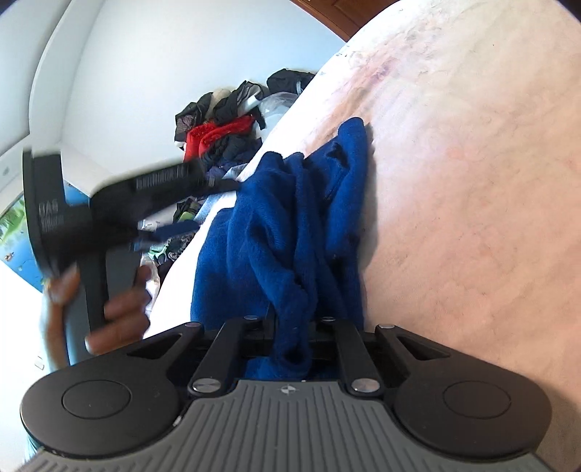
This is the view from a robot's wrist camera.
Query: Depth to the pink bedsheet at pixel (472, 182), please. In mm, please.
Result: About 109 millimeters from the camera.
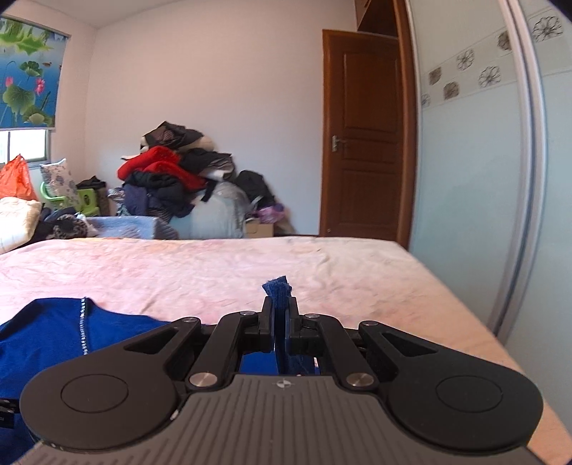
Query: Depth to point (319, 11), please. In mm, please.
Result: About 1864 millimeters from the camera.
